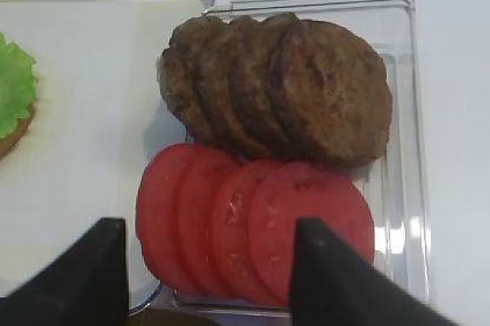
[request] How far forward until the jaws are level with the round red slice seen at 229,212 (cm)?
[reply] Looks like 16.9 cm.
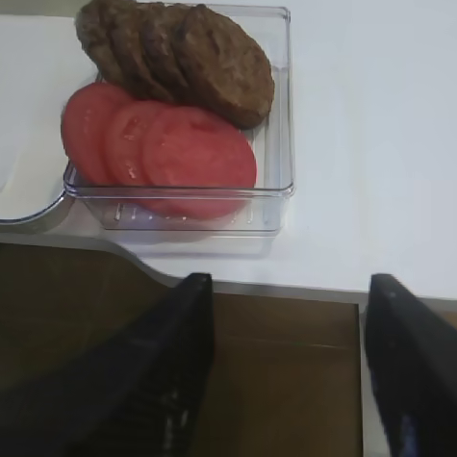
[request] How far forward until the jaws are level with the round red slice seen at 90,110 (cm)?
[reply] Looks like 18.2 cm.
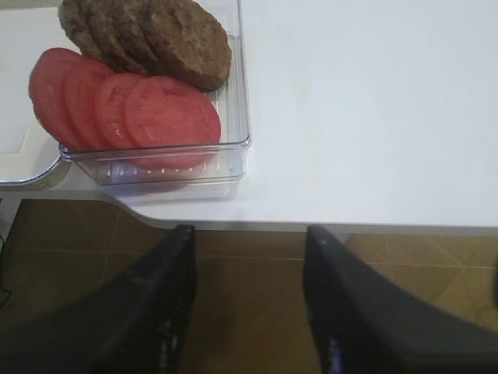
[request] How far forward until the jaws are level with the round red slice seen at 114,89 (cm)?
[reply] Looks like 19.2 cm.
